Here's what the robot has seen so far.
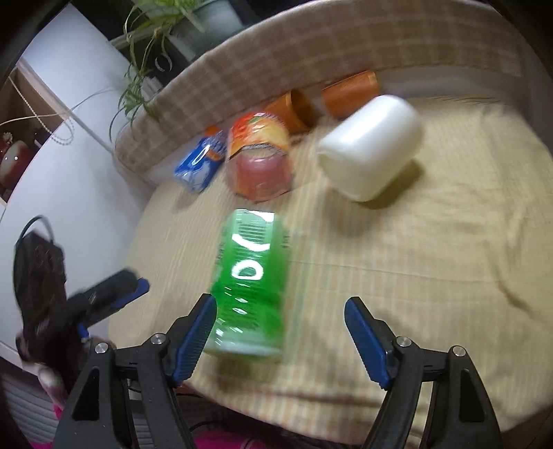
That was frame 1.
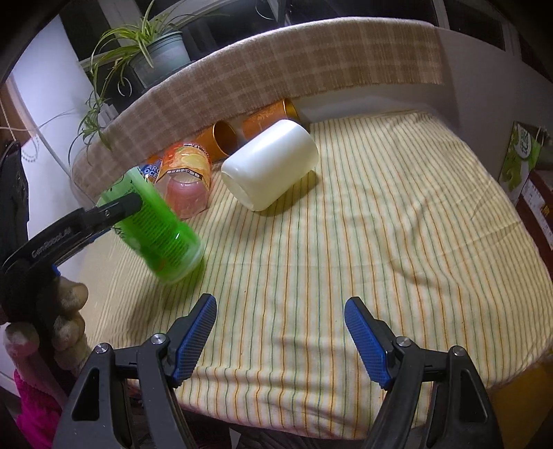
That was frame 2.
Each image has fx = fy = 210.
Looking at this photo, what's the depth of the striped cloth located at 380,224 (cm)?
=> 18.1
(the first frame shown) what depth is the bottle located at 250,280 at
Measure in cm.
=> 15.6
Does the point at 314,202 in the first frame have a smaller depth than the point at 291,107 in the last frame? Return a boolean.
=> true
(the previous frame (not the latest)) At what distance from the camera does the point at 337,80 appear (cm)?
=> 24.5
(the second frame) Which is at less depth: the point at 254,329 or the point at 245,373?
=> point at 245,373
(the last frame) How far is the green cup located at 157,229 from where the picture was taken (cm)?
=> 17.0
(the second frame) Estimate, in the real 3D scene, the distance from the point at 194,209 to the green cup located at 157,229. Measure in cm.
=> 11.3
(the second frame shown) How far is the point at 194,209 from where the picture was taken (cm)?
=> 27.8
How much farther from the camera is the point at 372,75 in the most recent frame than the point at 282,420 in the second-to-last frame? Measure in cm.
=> 12.3
